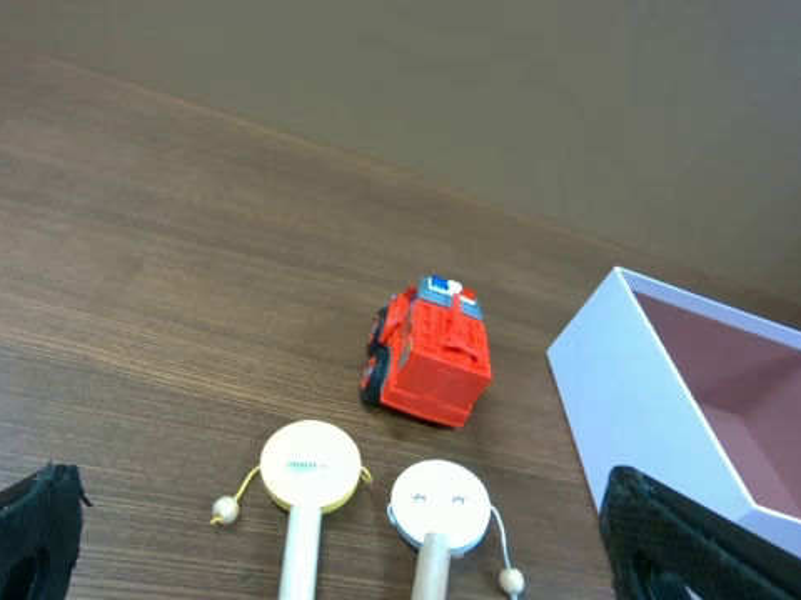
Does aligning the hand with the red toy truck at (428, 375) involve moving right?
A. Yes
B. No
A

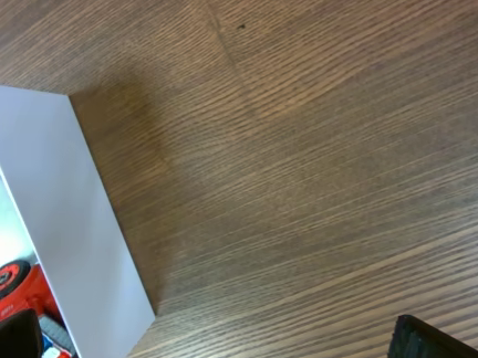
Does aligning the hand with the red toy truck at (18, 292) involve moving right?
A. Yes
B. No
B

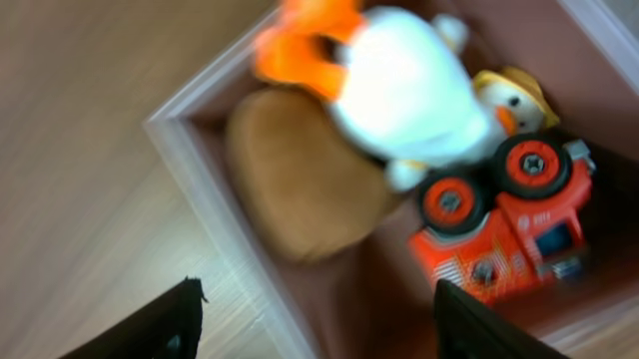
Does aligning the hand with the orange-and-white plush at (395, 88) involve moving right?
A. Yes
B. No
A

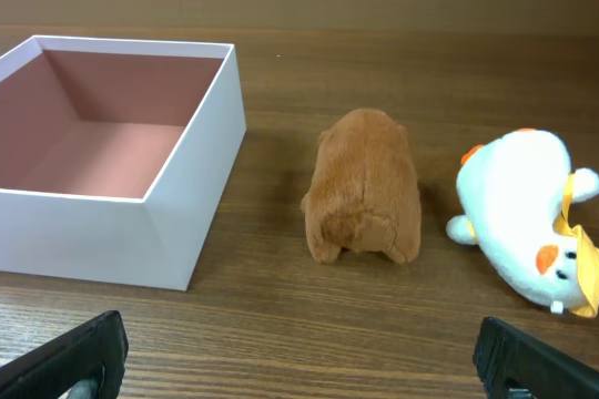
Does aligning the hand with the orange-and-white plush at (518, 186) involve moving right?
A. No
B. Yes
B

